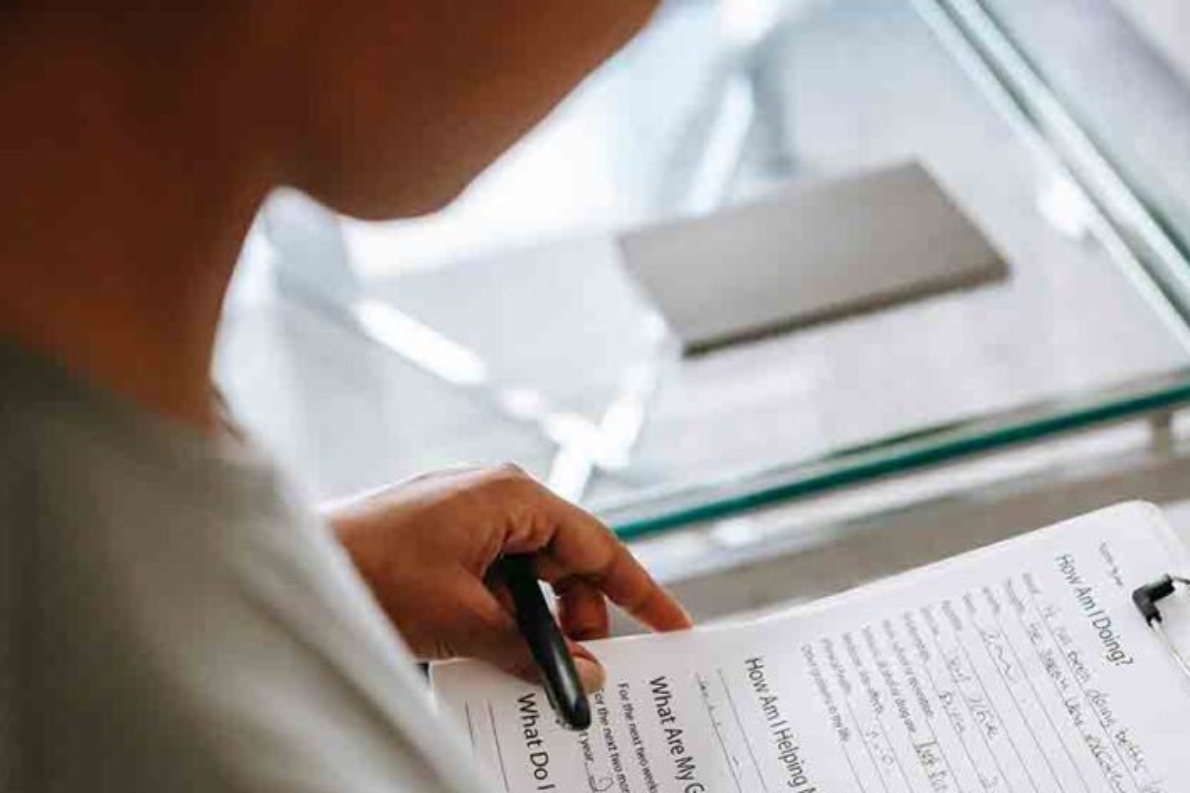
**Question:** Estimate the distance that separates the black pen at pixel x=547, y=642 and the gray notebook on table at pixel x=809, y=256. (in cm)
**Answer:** 61.4 cm

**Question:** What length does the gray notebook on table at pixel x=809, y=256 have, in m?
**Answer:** 0.194 m

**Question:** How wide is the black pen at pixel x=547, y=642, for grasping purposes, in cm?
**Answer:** 1.3 cm

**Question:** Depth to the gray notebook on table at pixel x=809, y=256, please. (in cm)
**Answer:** 172.9 cm

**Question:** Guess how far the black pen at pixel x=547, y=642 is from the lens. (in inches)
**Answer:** 45.4 in

